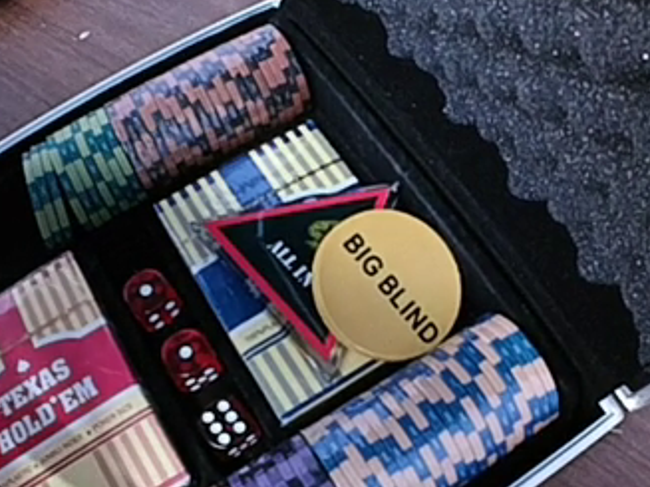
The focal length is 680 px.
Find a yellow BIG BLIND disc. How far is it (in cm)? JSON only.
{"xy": [384, 273], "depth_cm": 20.2}
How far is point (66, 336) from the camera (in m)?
0.206
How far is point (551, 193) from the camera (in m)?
0.187
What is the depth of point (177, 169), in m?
0.225
